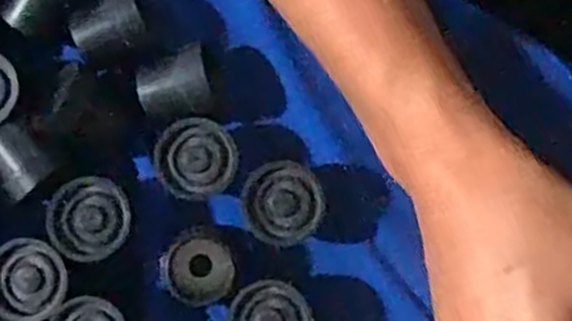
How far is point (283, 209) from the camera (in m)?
0.321
